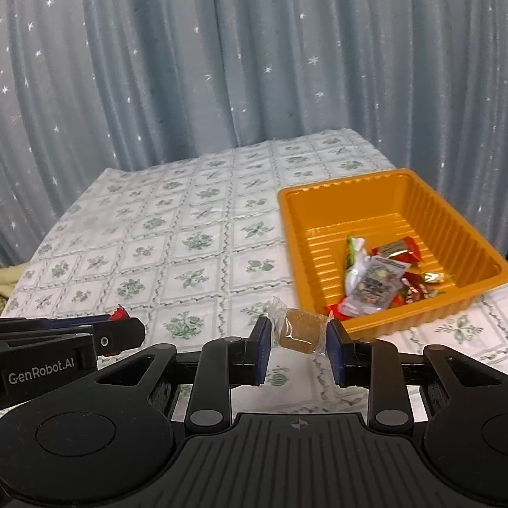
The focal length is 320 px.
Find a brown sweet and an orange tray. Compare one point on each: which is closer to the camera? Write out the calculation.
Brown sweet: at (302, 329), depth ~ 14.1 cm
Orange tray: at (461, 229), depth ~ 34.1 cm
Compare the depths: 14.1 < 34.1
Closer: brown sweet
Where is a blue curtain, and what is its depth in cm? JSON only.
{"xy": [257, 63], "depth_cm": 78.8}
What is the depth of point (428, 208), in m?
0.409
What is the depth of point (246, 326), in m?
0.350
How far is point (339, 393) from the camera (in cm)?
26.9
